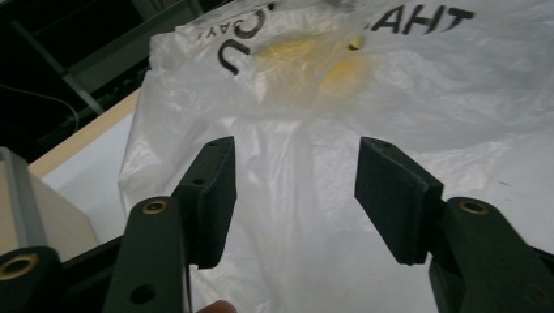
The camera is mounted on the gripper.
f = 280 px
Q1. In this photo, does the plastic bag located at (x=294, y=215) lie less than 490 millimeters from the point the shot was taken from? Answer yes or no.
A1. yes

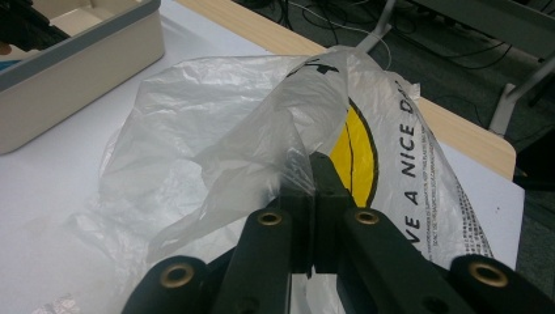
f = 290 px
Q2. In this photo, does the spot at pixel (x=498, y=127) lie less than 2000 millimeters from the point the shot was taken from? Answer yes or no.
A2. yes

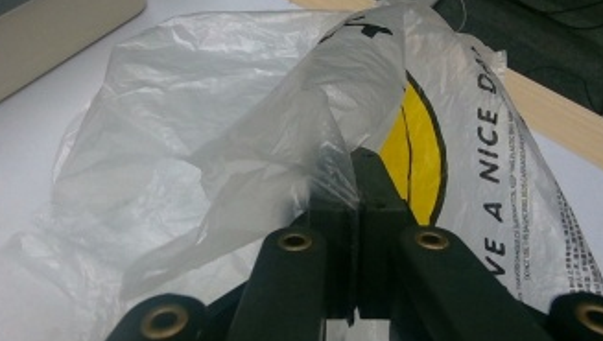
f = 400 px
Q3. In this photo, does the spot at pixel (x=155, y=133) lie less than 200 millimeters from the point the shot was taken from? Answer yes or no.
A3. no

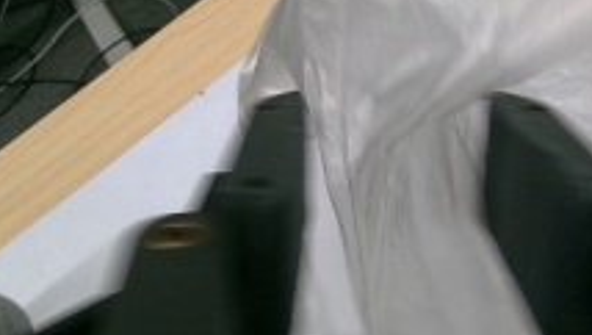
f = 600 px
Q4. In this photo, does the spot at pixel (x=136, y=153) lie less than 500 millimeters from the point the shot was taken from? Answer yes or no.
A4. yes

